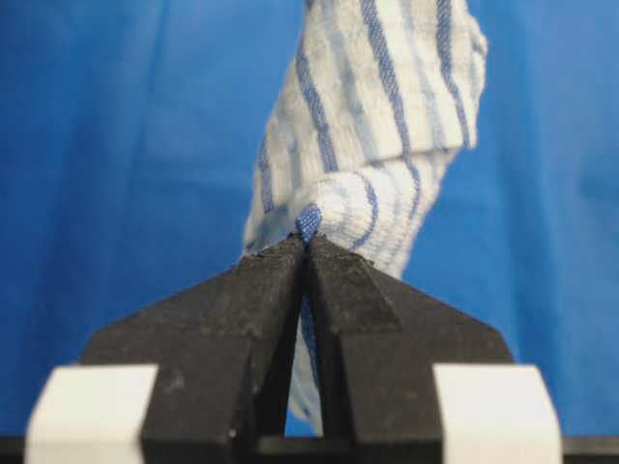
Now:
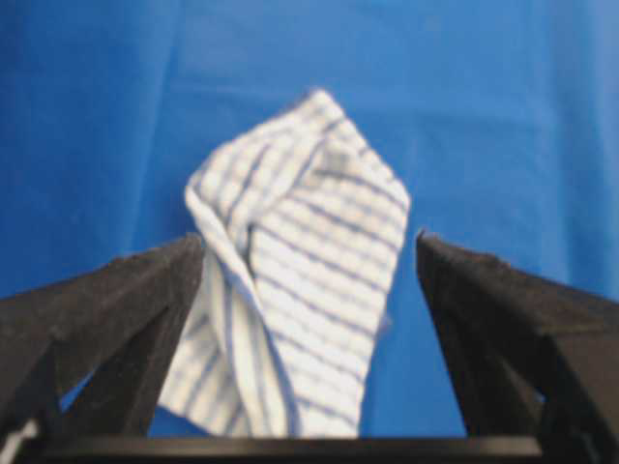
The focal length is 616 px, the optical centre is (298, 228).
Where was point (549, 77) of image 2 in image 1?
[493, 164]
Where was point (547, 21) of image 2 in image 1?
[489, 112]
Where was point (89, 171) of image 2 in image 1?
[58, 262]
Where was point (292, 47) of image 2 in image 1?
[253, 141]
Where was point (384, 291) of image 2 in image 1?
hidden
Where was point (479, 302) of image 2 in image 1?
on the gripper
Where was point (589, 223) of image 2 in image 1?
[536, 300]
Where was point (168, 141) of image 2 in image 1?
[135, 232]
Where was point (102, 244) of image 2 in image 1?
[69, 333]
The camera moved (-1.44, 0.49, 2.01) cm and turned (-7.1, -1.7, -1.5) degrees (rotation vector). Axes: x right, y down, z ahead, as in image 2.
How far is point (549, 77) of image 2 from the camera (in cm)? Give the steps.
Match in image 1: (493, 164)
Lens distortion: small
With the camera's turn undone = (493, 164) rotated by (7.1, 1.7, 1.5) degrees = (520, 90)
Parallax in x = 520 - 549 = -29 px
Pixels from centre = 520 - 298 = 222 px
Depth = (focal length · move right - pixels from centre · move ahead) / parallax = (616 · (-1.44) - 222 · 2.01) / (-29) = (-887.04 - 446.22) / (-29) = -1333.26 / (-29) = 46.0 cm
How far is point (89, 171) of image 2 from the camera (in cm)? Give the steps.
Match in image 1: (58, 262)
Lens distortion: small
With the camera's turn undone = (58, 262) rotated by (7.1, 1.7, 1.5) degrees = (79, 180)
Parallax in x = 79 - 89 = -10 px
Pixels from centre = 79 - 298 = -219 px
Depth = (focal length · move right - pixels from centre · move ahead) / parallax = (616 · (-1.44) - (-219) · 2.01) / (-10) = (-887.04 - (-440.19)) / (-10) = -446.85 / (-10) = 44.7 cm
